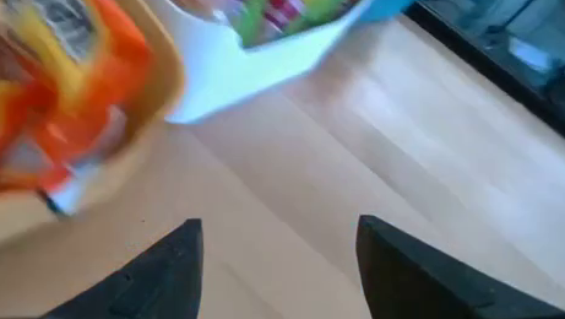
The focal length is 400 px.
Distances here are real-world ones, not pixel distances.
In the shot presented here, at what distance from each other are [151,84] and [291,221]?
0.362ft

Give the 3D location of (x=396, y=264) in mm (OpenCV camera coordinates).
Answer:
(24, 22, 86)

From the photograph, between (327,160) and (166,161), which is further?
(327,160)

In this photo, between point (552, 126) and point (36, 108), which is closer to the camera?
point (36, 108)

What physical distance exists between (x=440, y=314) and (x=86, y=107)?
0.450 ft

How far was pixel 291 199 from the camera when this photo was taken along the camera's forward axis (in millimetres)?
246

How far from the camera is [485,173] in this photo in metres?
0.346

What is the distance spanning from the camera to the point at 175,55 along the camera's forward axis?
0.179 metres

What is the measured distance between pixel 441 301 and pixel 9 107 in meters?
0.147

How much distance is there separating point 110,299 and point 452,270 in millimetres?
60

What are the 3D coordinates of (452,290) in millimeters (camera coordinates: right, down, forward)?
(28, 22, 69)

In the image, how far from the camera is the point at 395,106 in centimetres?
35.4

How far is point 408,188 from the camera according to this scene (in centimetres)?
29.6

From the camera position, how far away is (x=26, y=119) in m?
0.141

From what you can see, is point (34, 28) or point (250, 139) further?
point (250, 139)

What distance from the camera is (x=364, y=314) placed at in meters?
0.219

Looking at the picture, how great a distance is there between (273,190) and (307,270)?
0.169ft

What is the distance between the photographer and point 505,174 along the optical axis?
356mm

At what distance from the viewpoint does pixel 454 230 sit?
0.289 meters

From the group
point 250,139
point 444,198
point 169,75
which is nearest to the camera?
point 169,75

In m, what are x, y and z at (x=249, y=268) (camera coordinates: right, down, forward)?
(-0.017, 0.056, 0.207)

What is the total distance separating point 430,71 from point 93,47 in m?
0.352

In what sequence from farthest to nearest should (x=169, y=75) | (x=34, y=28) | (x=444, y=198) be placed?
(x=444, y=198) → (x=169, y=75) → (x=34, y=28)
